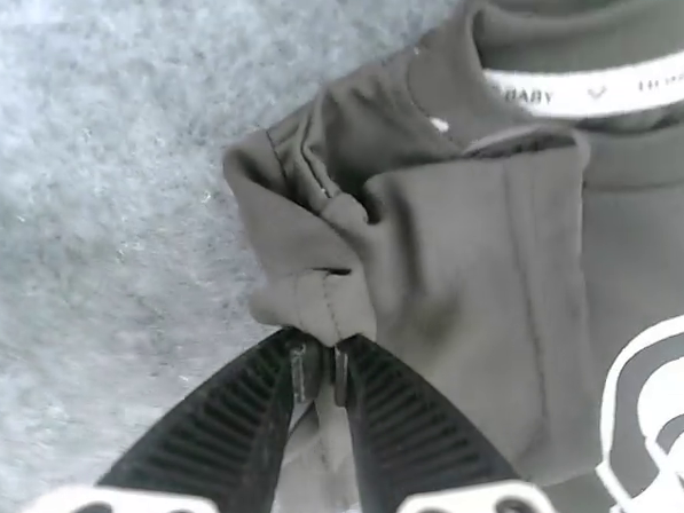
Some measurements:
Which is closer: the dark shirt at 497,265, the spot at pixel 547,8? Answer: spot at pixel 547,8
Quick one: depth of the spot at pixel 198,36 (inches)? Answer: 6
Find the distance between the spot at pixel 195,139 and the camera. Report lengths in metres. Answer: 0.15
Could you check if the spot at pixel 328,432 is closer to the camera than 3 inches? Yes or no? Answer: no
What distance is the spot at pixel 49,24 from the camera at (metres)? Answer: 0.14
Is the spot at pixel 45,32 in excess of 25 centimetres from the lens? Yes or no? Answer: no
